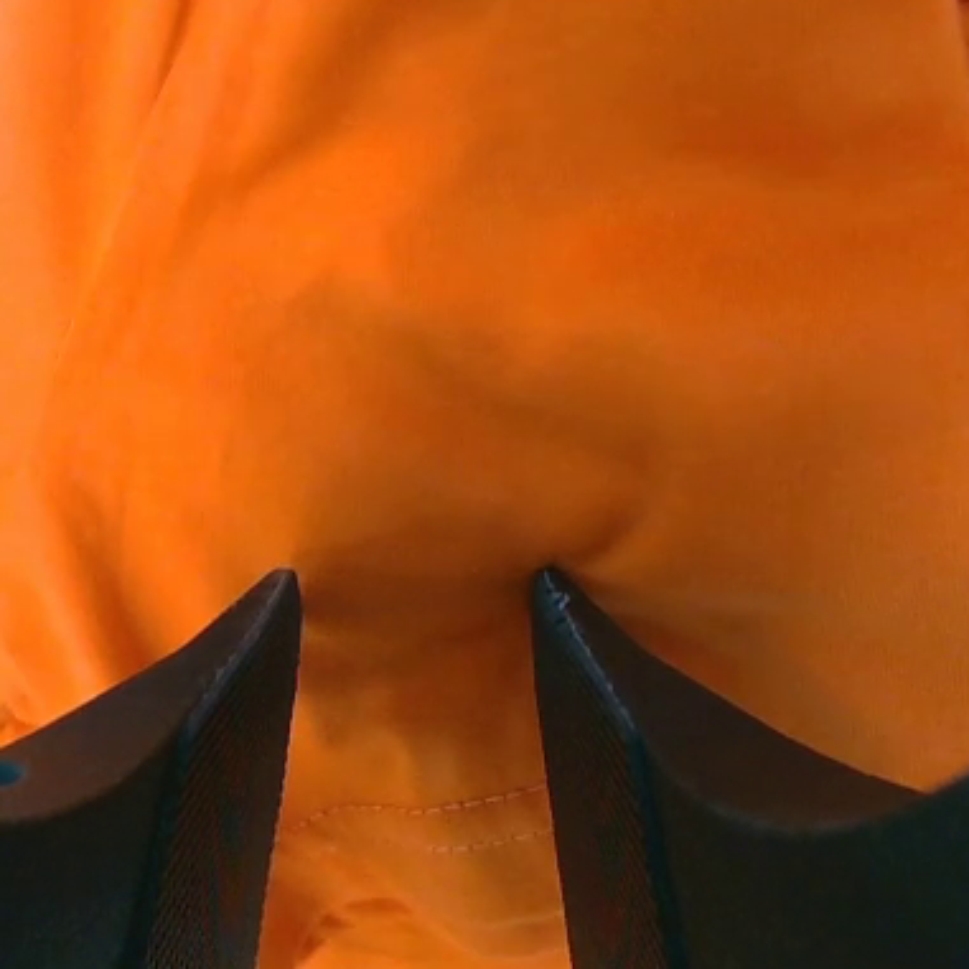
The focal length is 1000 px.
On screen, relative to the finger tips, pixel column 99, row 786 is lower.
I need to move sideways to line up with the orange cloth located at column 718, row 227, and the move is 37 mm right.
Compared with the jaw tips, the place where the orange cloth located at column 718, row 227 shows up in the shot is higher.
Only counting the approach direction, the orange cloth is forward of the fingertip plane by 19 mm.
